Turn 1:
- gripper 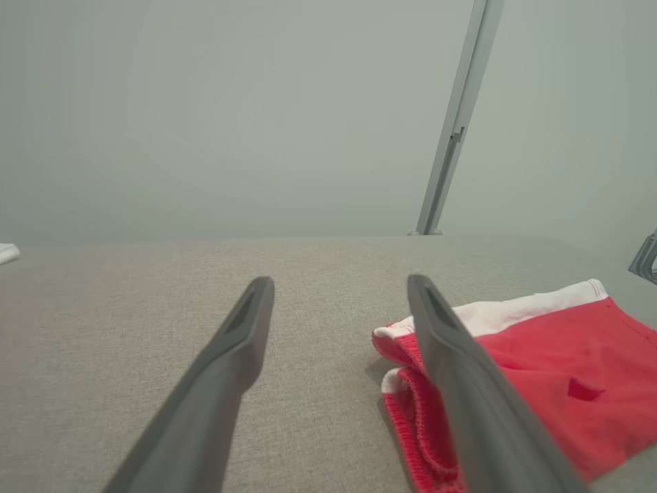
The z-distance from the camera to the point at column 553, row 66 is seventy-six centimetres.
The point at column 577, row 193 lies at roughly ninety-seven centimetres from the camera.
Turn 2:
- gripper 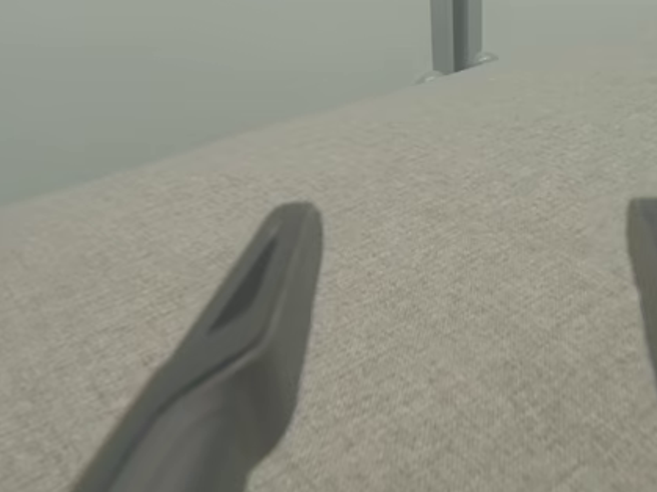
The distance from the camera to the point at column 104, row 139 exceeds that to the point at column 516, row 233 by thirty-eight centimetres.
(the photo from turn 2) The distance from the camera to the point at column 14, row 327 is twenty-two centimetres.
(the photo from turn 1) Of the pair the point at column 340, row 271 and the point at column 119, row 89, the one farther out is the point at column 119, row 89.
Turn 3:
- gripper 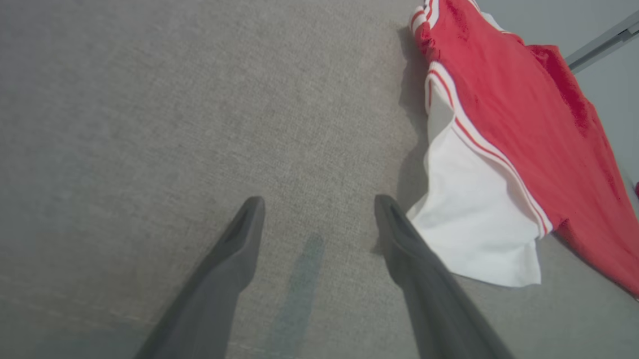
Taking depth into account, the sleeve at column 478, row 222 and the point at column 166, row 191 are seventeen centimetres apart.
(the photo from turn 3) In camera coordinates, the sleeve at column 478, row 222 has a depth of seventeen centimetres.
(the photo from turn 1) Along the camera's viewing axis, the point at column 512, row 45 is seventy-two centimetres out.
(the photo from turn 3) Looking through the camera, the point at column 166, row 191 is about eleven centimetres away.
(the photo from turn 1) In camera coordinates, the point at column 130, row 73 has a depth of fifty-six centimetres.
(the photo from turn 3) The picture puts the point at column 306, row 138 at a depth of fourteen centimetres.
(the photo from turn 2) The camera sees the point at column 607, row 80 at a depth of thirty-three centimetres.
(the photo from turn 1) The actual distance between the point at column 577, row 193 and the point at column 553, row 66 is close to forty centimetres.
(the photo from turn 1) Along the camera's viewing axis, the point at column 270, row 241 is forty-five centimetres out.
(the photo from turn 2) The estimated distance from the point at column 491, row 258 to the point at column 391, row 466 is seven centimetres.
